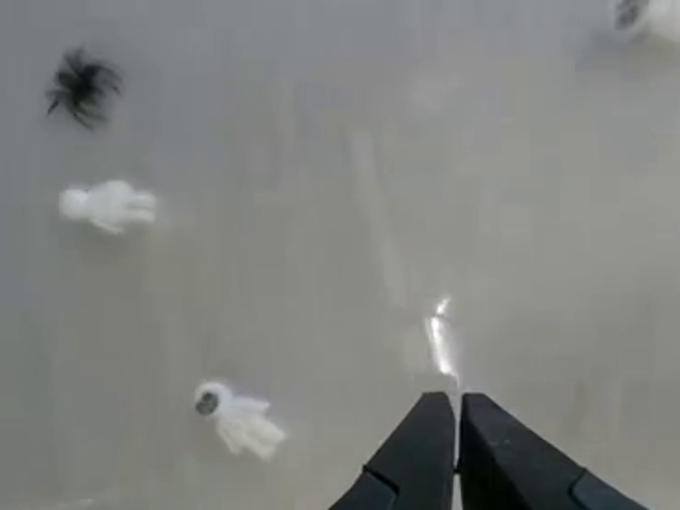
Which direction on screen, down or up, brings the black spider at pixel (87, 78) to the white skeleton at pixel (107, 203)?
Down

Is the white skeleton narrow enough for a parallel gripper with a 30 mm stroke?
Yep

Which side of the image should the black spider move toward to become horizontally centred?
Right

